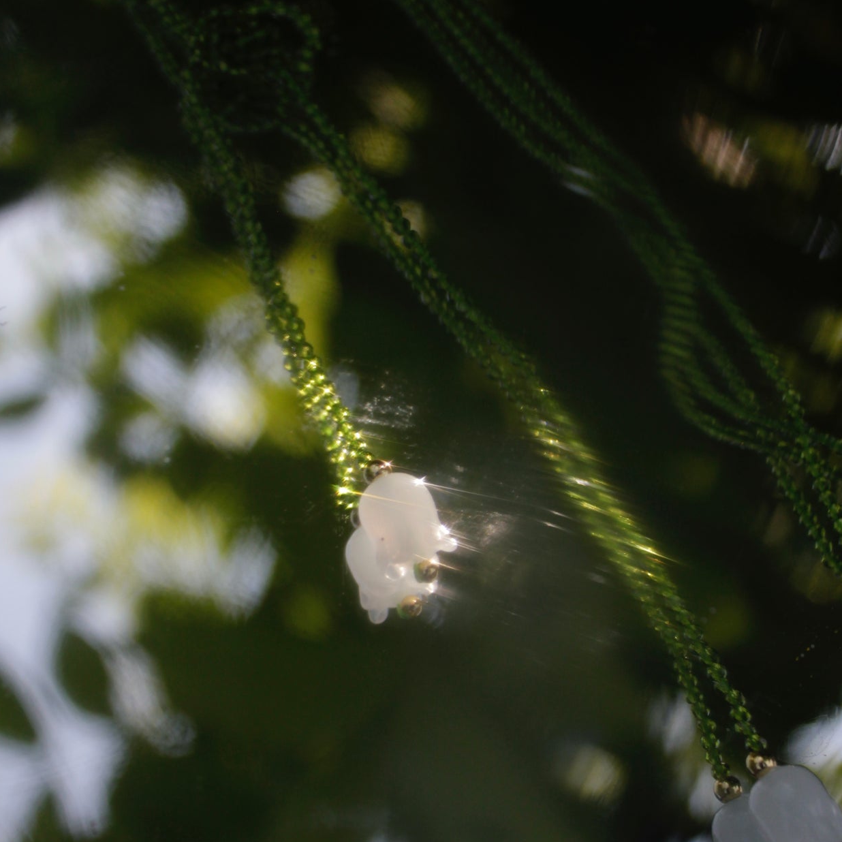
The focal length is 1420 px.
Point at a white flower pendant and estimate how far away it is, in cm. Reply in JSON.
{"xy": [396, 545], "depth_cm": 14.2}
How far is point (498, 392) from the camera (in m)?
0.154
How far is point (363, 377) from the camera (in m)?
0.153
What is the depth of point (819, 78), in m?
0.175
